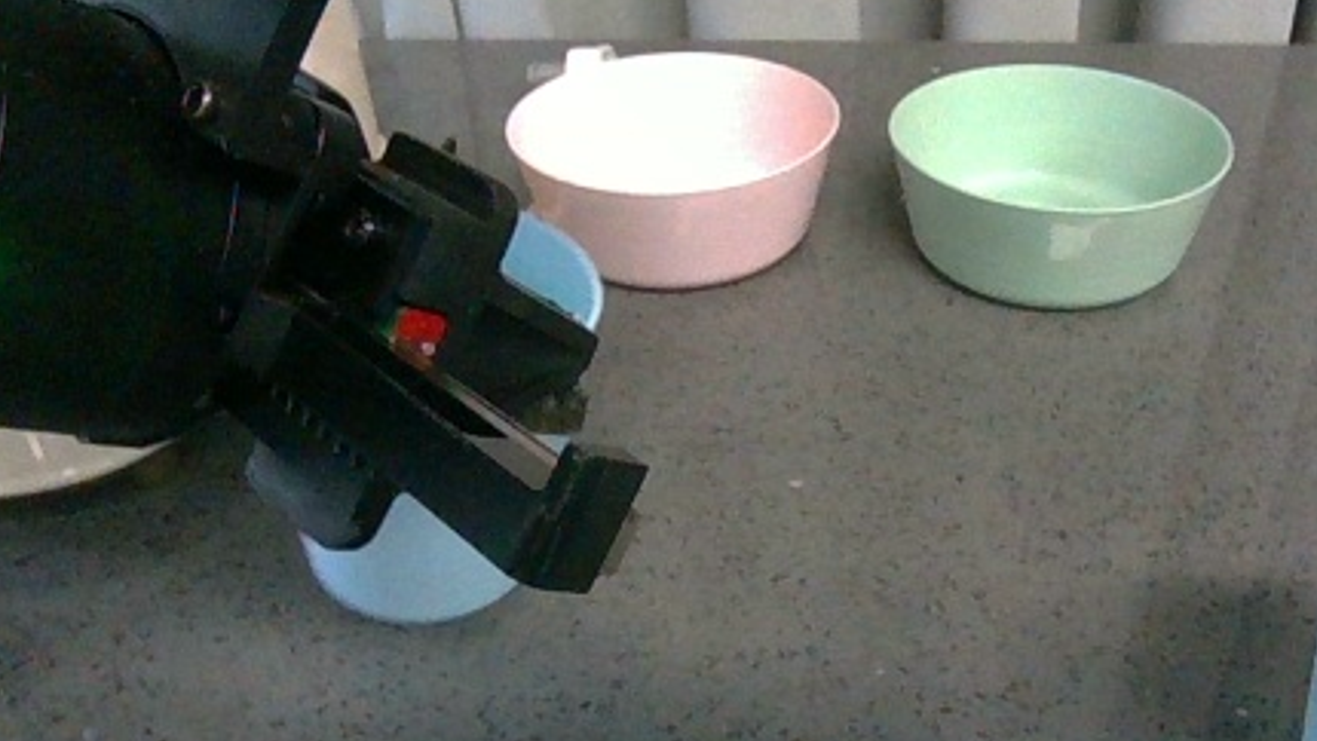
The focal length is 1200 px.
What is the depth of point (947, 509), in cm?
33.2
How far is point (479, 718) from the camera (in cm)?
27.4
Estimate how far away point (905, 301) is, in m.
0.420
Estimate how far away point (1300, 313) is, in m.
0.414
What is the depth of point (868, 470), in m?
0.345
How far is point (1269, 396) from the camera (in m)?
0.375
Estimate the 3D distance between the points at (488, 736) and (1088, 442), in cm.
18.9
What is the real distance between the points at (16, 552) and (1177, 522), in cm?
31.0
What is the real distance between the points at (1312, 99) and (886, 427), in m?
0.334
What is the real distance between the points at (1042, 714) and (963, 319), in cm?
16.2
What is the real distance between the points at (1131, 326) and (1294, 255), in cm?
8.8
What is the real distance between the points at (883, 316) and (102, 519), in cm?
24.2
